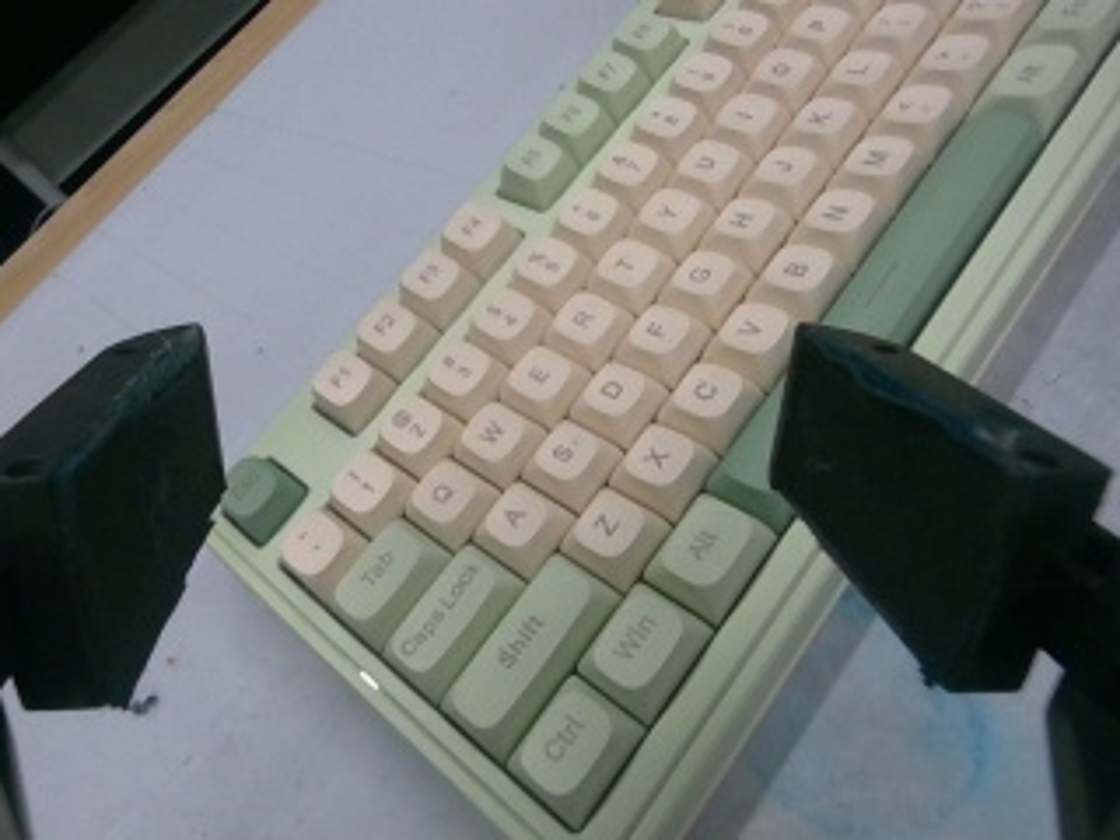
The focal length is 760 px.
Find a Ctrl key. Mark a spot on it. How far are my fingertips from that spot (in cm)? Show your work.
Where the fingertips would meet: at (492, 387), depth ≈ 10.8 cm
Ctrl key: at (586, 736), depth ≈ 14.2 cm
Ahead = object depth - fingertip depth = 14.2 - 10.8 = 3.4 cm
Right of the fingertips ≈ 1.9 cm
Down from the fingertips ≈ 6.4 cm
Straight-line distance = sqrt(ahead^2 + right^2 + down^2) = sqrt(3.4^2 + 1.9^2 + 6.4^2) = 7.5 cm
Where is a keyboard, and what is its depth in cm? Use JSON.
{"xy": [505, 526], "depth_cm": 16.9}
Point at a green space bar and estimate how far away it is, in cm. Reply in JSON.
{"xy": [936, 232], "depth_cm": 16.8}
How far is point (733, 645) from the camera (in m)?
0.147
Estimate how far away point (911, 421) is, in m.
0.079
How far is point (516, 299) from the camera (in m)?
0.199
